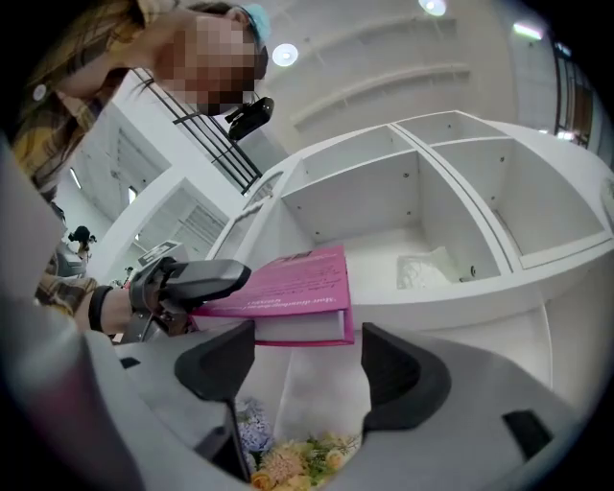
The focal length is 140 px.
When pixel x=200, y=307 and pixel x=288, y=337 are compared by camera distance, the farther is pixel x=200, y=307.
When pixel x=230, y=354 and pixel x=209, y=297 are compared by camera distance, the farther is pixel x=209, y=297.
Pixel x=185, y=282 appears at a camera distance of 3.4 inches.
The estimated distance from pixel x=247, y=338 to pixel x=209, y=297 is 1.8 inches.
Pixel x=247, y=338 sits 2.9 inches from the camera.
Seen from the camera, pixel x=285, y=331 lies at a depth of 3.6 inches.
